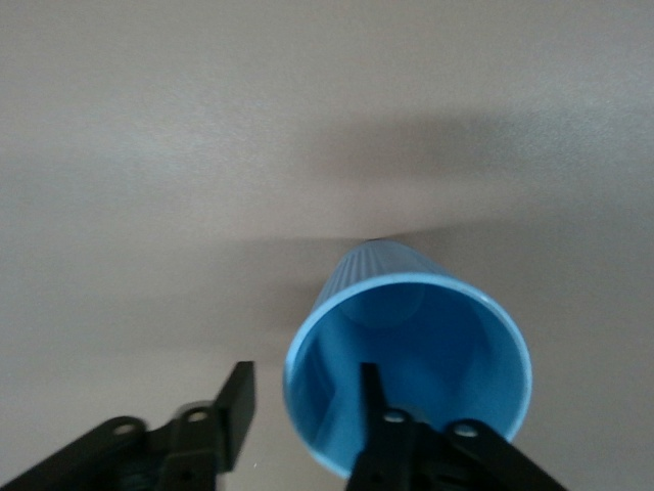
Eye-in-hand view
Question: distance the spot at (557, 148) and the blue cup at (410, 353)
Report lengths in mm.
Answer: It comes to 130 mm.

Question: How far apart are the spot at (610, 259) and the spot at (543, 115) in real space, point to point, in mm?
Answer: Around 89 mm, point to point.

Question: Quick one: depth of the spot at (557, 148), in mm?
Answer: The camera is 204 mm from the spot at (557, 148).

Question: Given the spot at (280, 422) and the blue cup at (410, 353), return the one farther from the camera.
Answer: Farther: the spot at (280, 422)

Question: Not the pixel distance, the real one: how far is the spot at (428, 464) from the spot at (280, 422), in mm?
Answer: My estimate is 164 mm.

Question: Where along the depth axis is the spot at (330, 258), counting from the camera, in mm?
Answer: I'd say 222 mm.

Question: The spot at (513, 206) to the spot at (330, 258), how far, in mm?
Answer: I get 103 mm.

